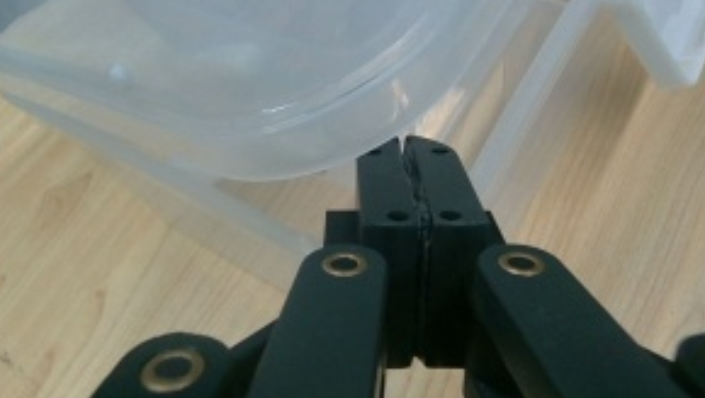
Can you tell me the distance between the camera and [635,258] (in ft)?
0.680

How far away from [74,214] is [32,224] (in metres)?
0.025

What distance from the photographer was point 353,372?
0.191ft

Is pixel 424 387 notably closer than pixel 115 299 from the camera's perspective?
Yes

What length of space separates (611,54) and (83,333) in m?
0.288

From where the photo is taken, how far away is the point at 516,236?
223 mm

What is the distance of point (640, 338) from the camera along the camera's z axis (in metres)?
0.192

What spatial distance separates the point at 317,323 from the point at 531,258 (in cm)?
3.5

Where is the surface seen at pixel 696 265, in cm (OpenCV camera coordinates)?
(13.4, 2.6, 20.1)

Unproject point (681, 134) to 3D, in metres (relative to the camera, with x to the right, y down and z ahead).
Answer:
(0.147, -0.029, 0.231)

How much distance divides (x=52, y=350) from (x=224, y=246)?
0.092m

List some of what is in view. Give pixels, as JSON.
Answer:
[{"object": "lid", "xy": [251, 32]}]

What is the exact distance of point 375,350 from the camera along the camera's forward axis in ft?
0.202

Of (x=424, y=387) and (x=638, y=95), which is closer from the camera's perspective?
(x=424, y=387)

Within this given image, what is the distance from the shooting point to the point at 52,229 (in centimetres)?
28.2

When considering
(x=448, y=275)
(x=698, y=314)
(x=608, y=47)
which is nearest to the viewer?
(x=448, y=275)

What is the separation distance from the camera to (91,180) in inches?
11.57

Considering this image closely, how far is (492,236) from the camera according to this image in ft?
0.293
